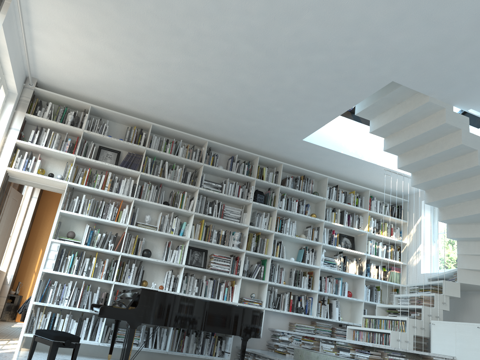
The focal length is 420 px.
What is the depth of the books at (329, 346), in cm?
480.9
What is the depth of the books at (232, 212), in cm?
622.0
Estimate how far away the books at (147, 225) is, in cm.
569.4
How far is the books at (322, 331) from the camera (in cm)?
631.8
